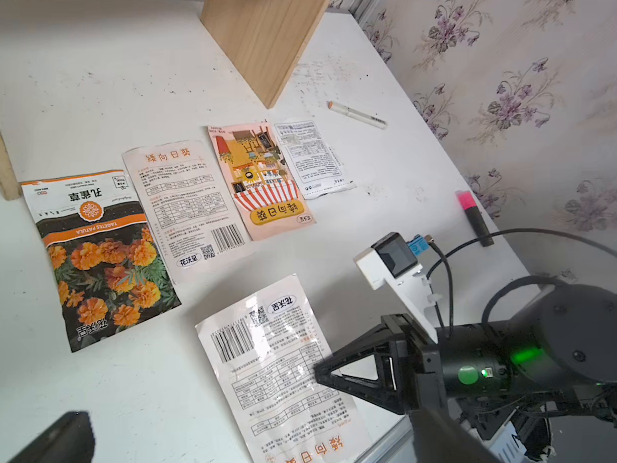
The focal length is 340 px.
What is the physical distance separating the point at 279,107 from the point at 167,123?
7.91 inches

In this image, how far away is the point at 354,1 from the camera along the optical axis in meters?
0.89

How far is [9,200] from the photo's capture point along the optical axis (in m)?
0.30

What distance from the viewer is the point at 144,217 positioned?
14.60 inches

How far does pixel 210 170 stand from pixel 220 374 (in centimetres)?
24.9

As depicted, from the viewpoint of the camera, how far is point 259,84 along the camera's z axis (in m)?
0.54

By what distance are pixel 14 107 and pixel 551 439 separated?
2.724 feet

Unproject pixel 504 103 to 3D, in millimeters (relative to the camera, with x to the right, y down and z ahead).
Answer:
(393, -248, 773)

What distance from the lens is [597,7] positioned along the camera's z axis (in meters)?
0.65

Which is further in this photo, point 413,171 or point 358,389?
point 413,171

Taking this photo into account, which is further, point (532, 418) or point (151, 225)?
point (532, 418)

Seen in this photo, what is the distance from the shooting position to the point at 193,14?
1.851 ft

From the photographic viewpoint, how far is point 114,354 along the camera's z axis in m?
0.30

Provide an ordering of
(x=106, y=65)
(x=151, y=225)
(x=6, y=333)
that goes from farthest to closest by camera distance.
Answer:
(x=106, y=65)
(x=151, y=225)
(x=6, y=333)

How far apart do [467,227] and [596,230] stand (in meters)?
0.24

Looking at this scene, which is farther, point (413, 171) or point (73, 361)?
point (413, 171)

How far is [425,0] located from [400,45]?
0.313 ft

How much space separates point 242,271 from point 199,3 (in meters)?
0.48

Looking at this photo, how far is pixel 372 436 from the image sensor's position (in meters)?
0.41

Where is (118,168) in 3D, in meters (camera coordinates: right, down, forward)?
(-0.233, -0.072, 0.381)

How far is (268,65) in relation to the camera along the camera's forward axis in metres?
0.52

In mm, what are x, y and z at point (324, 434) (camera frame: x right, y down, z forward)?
(13, 187, 338)

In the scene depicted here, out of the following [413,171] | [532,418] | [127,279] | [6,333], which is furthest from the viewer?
[413,171]
